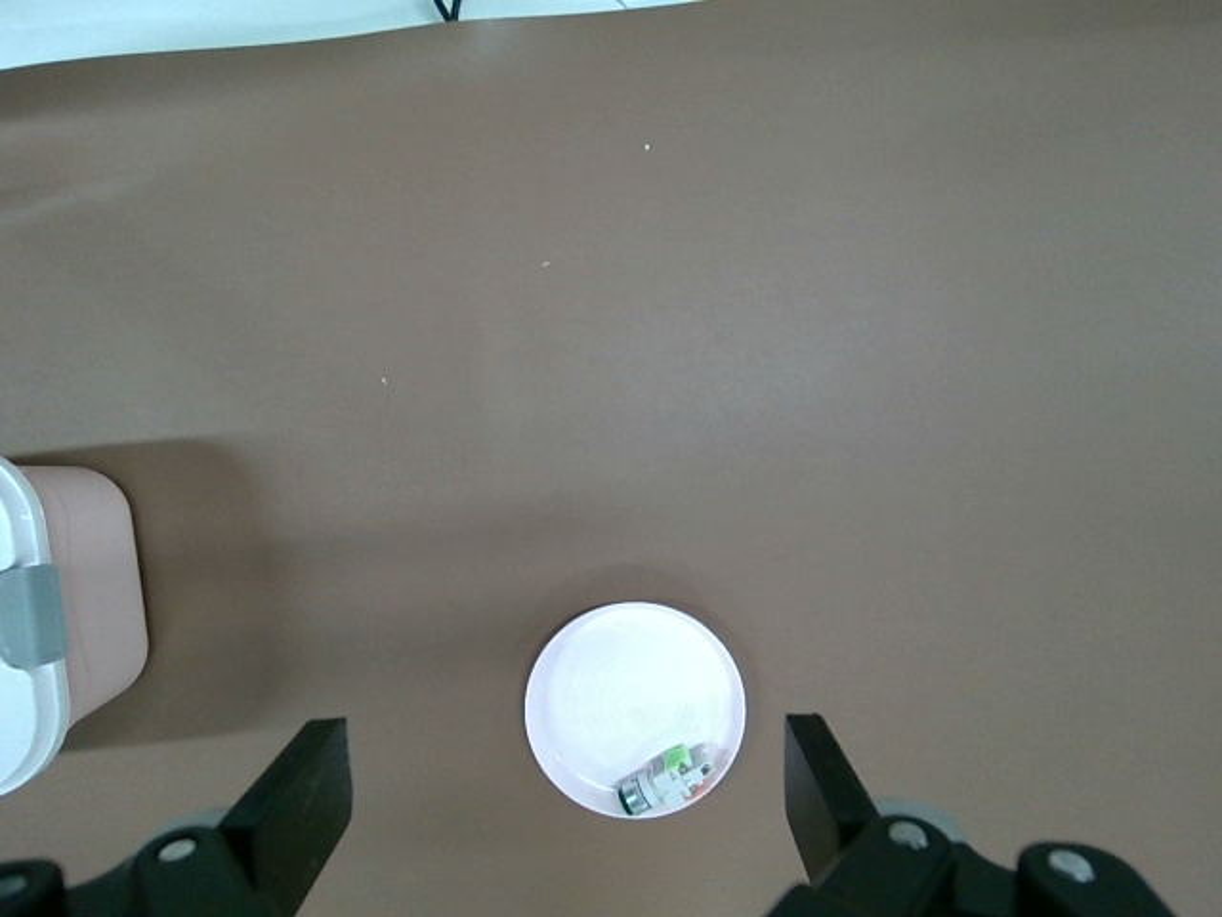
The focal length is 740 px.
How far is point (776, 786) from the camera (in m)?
0.633
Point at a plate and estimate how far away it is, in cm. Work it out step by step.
Location: (634, 682)
Edge pixels: (526, 710), (745, 710)
Span in the image = 745 - 526 = 219 px
Physical span ≈ 18.4 cm
Depth = focal length · physical span / span in the image = 740 · 18.4 / 219 = 62.2 cm
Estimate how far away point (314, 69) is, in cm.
61.2
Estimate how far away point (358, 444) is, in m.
0.625
